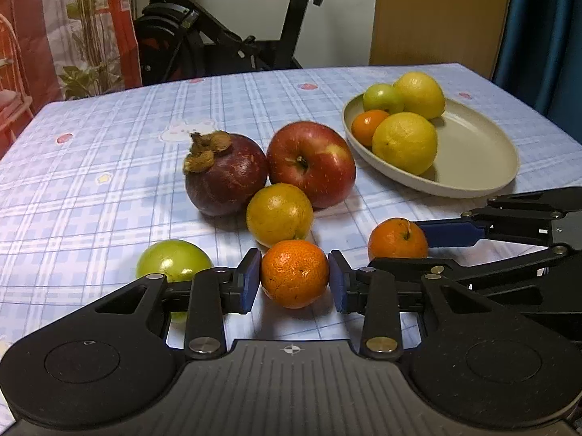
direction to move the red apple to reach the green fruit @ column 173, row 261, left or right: left
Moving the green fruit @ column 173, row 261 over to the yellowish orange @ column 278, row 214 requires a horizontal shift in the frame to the right.
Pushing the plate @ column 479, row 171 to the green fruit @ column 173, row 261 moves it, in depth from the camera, closer
